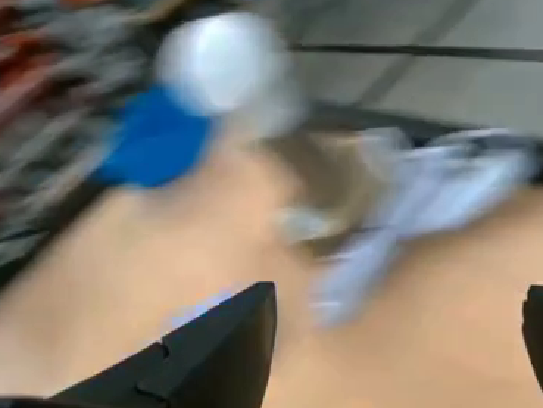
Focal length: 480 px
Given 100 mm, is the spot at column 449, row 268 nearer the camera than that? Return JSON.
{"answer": false}
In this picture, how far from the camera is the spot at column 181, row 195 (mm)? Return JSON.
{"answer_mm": 532}
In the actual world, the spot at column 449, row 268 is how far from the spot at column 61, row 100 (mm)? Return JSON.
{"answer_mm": 1959}
